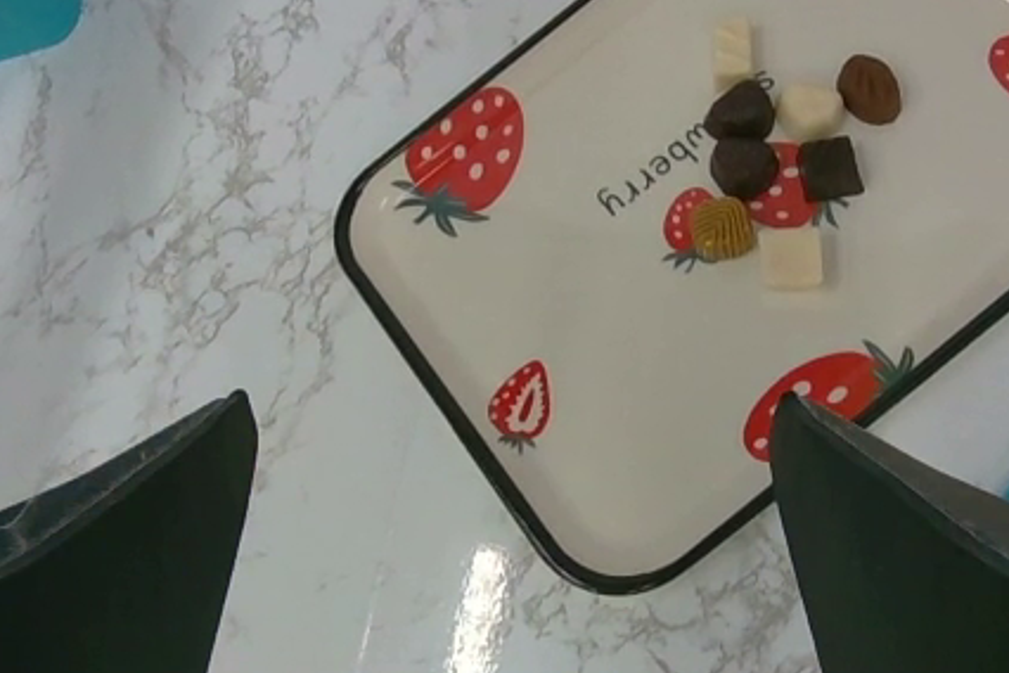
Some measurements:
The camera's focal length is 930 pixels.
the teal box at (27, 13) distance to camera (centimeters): 61.0
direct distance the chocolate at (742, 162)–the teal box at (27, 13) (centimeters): 48.2
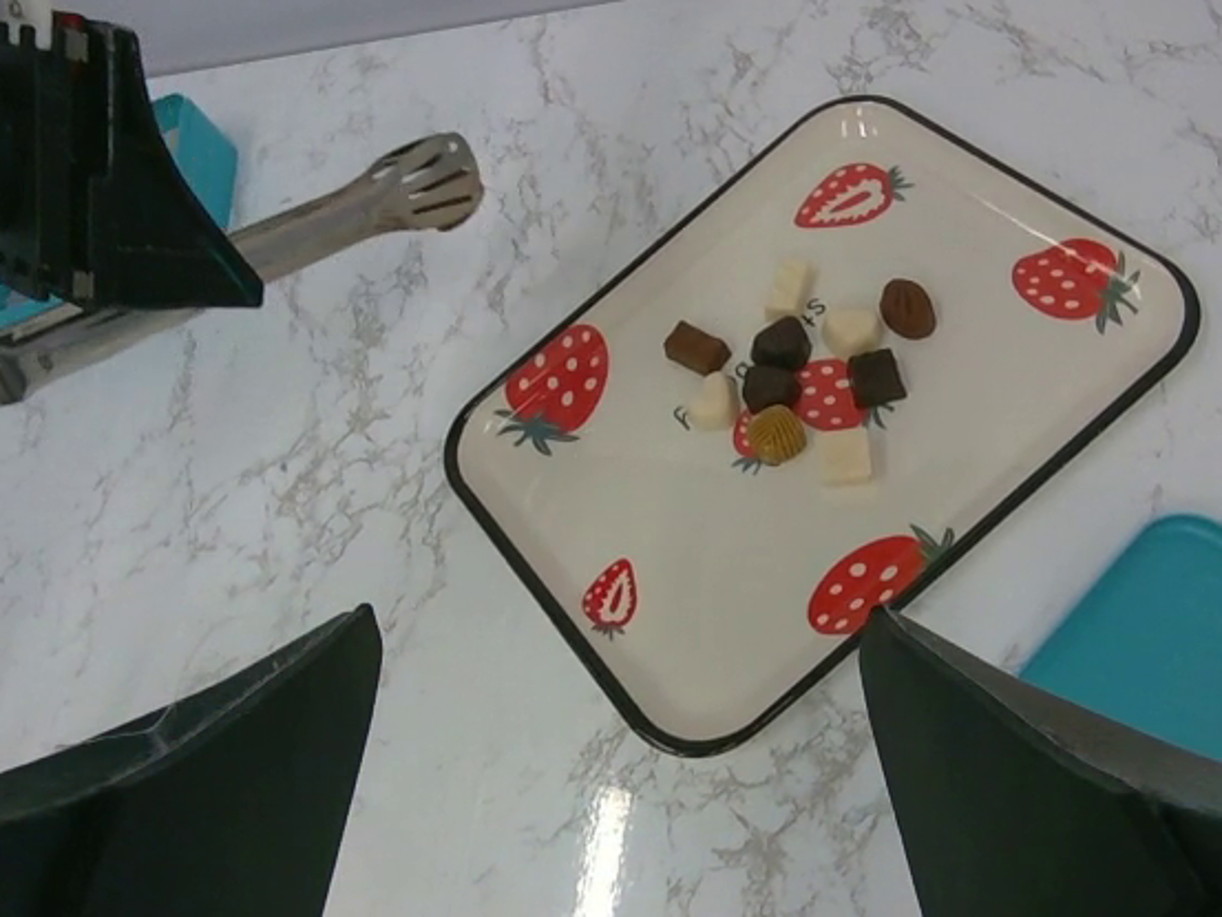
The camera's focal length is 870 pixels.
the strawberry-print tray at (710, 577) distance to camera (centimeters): 45.3
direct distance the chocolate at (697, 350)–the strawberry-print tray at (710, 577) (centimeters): 13.4
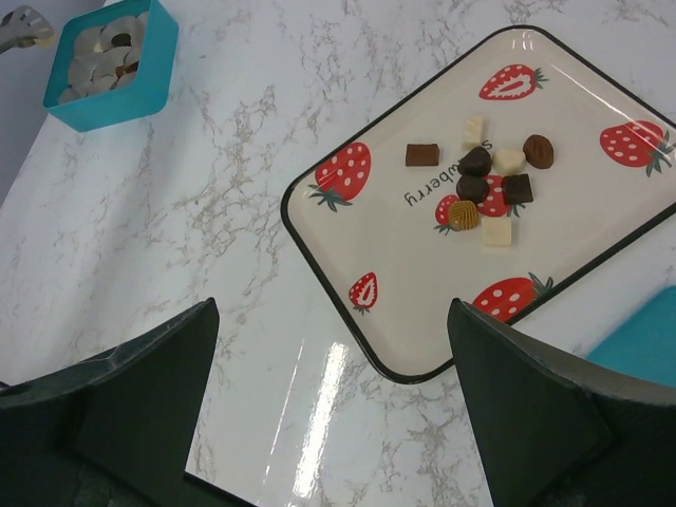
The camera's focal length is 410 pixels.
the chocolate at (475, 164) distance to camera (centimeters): 41.9
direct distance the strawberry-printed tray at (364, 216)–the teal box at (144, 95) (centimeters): 38.6
